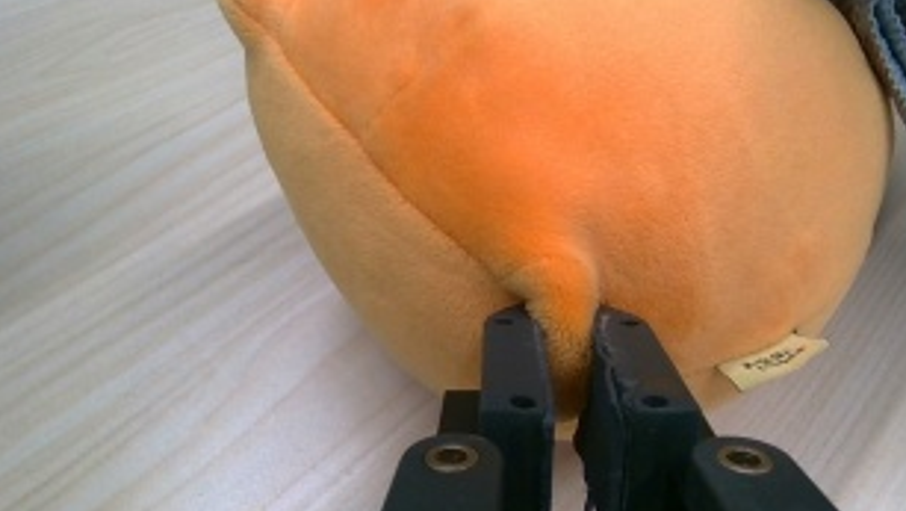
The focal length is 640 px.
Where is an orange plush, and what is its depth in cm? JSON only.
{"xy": [571, 143], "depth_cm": 8.8}
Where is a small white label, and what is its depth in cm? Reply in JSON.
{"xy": [771, 364], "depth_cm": 10.4}
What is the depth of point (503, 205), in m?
0.09
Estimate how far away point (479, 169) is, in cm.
8.9
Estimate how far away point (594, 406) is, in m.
0.09
